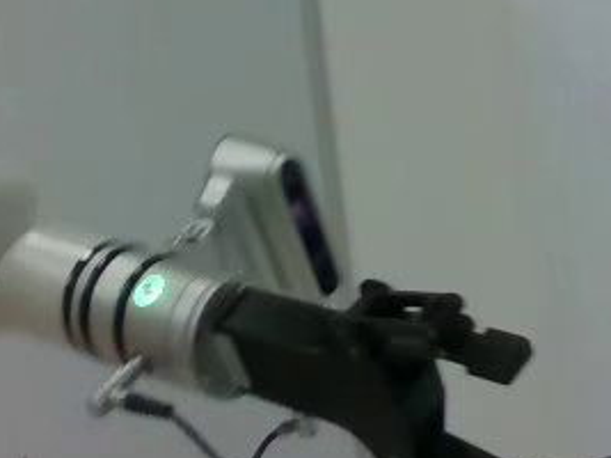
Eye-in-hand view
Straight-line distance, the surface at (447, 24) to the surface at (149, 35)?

0.41m.

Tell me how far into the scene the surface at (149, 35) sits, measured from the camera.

1.50m.

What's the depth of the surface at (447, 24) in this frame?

1.22m.

